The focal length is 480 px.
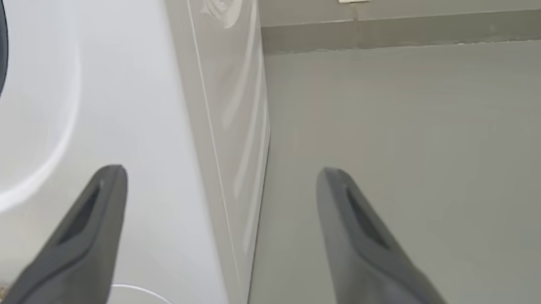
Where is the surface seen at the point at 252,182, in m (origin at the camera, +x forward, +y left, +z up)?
(0.623, 0.023, -0.038)

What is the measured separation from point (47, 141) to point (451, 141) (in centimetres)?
62.6

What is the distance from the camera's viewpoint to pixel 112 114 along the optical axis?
34.2 cm

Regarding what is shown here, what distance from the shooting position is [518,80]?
90.9 centimetres

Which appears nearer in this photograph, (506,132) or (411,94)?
(506,132)

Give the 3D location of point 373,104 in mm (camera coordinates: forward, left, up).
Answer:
(898, -185, 89)

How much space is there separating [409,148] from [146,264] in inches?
19.42

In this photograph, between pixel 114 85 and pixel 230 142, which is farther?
pixel 230 142

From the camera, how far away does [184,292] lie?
0.472m

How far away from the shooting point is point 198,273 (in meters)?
0.453

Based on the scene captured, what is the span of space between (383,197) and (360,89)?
289mm

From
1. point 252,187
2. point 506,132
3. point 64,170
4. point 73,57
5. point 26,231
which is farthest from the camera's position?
point 506,132

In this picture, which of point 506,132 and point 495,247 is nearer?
point 495,247

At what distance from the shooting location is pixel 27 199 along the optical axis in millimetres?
407

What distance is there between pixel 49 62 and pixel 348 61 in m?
0.778

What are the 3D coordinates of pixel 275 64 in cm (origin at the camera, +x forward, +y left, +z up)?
(106.0, -1.1, 19.6)

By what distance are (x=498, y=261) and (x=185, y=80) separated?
475mm

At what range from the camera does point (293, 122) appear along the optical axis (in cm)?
88.0

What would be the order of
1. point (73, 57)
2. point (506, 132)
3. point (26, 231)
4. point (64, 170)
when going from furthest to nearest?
1. point (506, 132)
2. point (26, 231)
3. point (64, 170)
4. point (73, 57)

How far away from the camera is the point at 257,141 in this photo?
67.6 centimetres

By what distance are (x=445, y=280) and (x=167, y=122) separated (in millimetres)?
419

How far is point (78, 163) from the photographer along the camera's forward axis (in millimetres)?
376

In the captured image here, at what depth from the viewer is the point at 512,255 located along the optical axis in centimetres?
62.8
